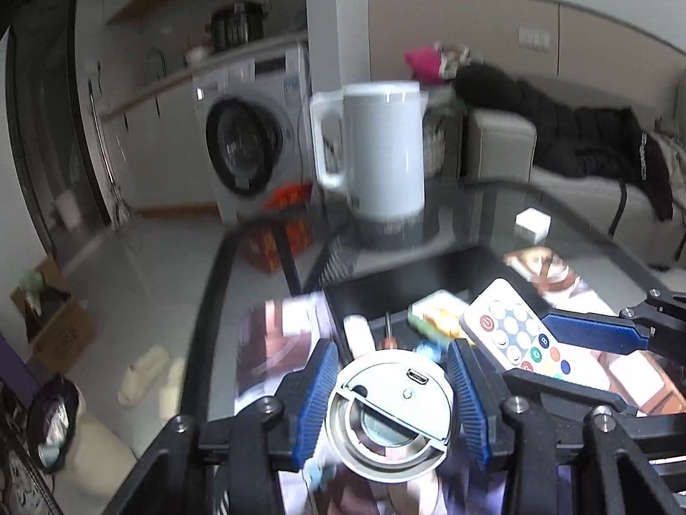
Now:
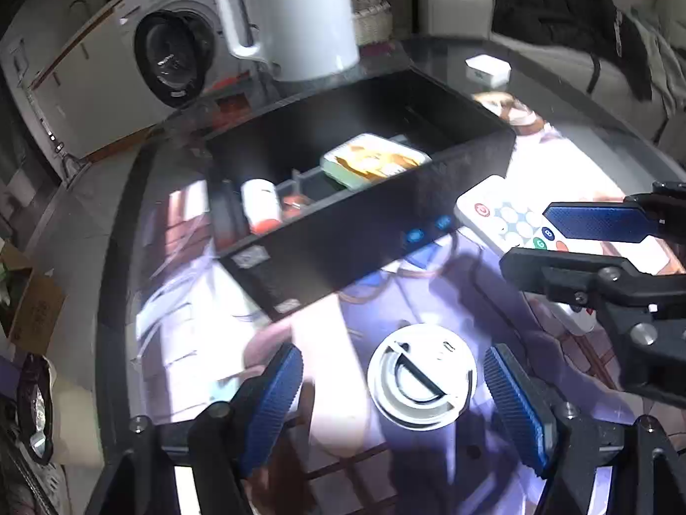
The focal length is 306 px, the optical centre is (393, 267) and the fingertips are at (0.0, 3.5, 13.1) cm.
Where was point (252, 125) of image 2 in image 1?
[360, 279]
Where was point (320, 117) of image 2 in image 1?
[407, 274]
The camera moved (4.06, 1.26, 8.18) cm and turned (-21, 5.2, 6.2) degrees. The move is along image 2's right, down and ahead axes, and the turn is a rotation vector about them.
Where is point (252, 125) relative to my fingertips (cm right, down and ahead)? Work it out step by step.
Match in image 1: (360, 279)
Lens distortion: too large to triangulate
Depth by eye ≈ 17.9 cm
Right of the camera ≈ -9.7 cm
Down from the camera ≈ -9.8 cm
Offset = (right, down, depth) - fingertips = (-9.7, -9.8, 17.9) - (0.0, 3.5, 13.1) = (-9.7, -13.3, 4.8) cm
Between the fingers? no
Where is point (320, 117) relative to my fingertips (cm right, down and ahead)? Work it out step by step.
Match in image 1: (407, 274)
Lens distortion: too large to triangulate
Depth by eye ≈ 20.4 cm
Right of the camera ≈ -5.4 cm
Down from the camera ≈ -11.2 cm
Offset = (right, down, depth) - fingertips = (-5.4, -11.2, 20.4) - (0.0, 3.5, 13.1) = (-5.4, -14.7, 7.3) cm
Between the fingers? no
